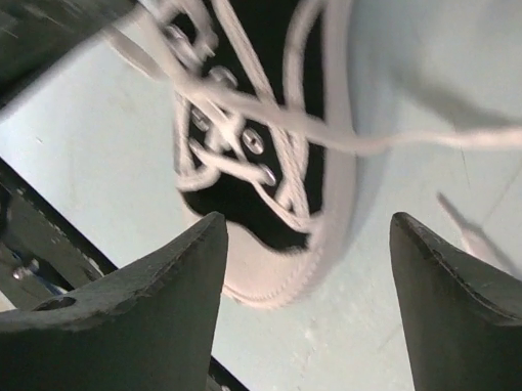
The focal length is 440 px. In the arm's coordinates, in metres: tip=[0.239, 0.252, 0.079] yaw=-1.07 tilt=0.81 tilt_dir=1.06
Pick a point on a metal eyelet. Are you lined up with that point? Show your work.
Metal eyelet: at (252, 141)
Going straight down, the gripper lands at: (383, 175)
Offset right in the image ≈ -0.039 m
Offset up in the image ≈ 0.021 m
Image right, in the arm's axes = (cos(yaw), sin(yaw)) = (cos(-1.07), sin(-1.07)) = (0.480, -0.877)
Image up, in the arm's axes = (-sin(yaw), cos(yaw)) = (0.877, 0.480)
Move = offset right × image right + offset up × image up = -0.039 × (0.480, -0.877) + 0.021 × (0.877, 0.480) = (0.000, 0.044) m
New position = tip + move = (0.239, 0.252) + (0.000, 0.044) = (0.239, 0.296) m
Distance to move = √(0.000² + 0.044²) = 0.044 m
Lined up (within 0.02 m)? 0.044 ≥ 0.02, so no
